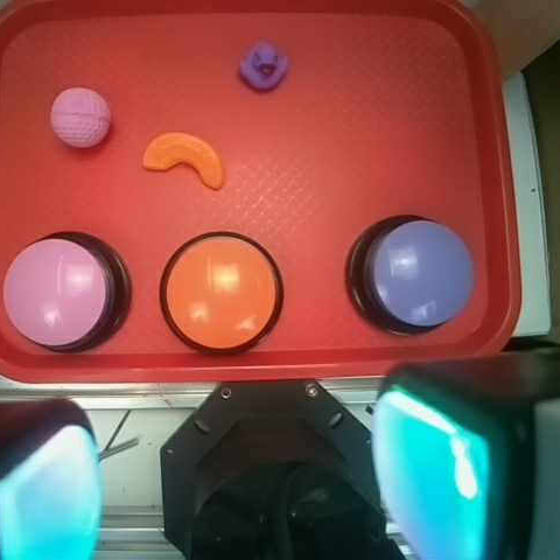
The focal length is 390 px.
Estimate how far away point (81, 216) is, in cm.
28.1
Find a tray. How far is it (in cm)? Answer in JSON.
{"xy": [237, 364], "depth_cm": 26.9}
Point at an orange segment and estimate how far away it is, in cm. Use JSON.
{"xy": [186, 156], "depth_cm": 27.2}
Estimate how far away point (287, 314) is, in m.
0.281
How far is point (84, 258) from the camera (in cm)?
25.0
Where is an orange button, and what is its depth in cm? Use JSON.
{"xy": [223, 291], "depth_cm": 24.5}
